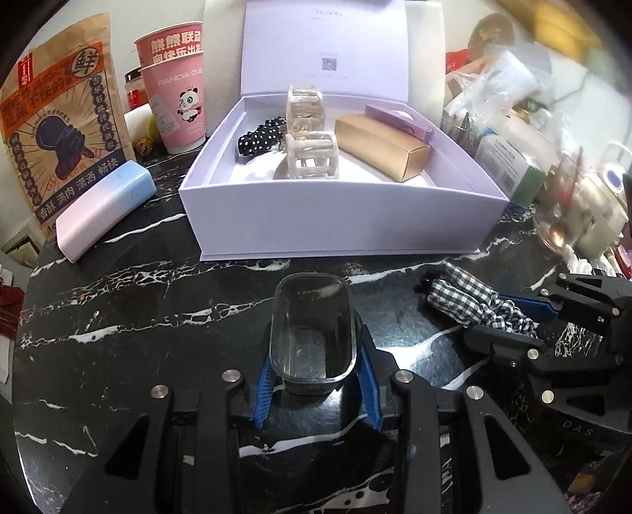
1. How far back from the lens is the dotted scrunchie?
Roughly 23.0 cm.
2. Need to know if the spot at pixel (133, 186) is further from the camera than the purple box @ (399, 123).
No.
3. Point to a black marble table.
(138, 316)
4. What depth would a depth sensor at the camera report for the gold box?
Roughly 21.4 cm.
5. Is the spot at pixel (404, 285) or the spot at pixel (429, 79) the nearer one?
The spot at pixel (404, 285).
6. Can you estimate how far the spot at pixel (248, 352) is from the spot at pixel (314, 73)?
Roughly 31.8 cm.
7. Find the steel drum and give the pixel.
Not in this picture.
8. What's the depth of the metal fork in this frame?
No metal fork in view.
